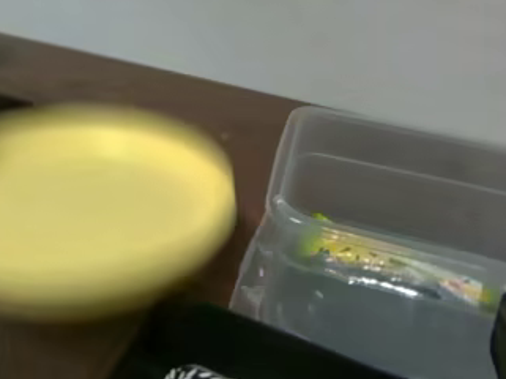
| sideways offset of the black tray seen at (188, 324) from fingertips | left: 2.4 cm |
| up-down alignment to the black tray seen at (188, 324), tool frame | down: 13.5 cm |
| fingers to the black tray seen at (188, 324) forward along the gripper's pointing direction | 14.9 cm |
